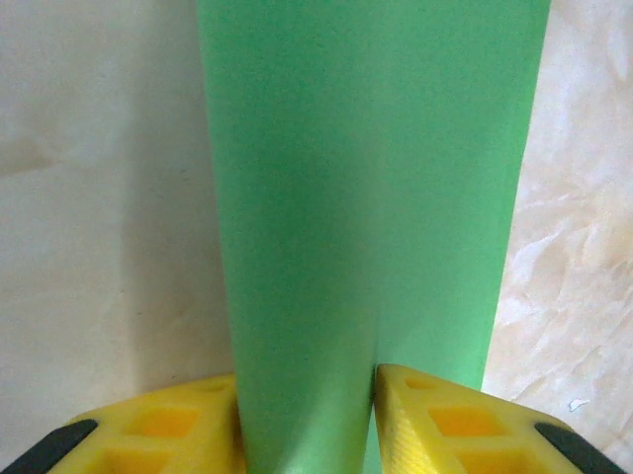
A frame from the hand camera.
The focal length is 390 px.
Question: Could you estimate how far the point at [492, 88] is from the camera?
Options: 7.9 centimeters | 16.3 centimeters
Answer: 7.9 centimeters

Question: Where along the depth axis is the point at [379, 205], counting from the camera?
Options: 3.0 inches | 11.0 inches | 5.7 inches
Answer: 3.0 inches

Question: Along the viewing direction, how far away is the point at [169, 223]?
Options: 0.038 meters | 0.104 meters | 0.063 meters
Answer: 0.063 meters

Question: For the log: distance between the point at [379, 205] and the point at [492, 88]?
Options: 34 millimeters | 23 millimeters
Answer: 34 millimeters

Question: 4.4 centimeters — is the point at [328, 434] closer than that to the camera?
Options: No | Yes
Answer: No

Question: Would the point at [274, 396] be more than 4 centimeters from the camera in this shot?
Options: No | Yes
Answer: Yes

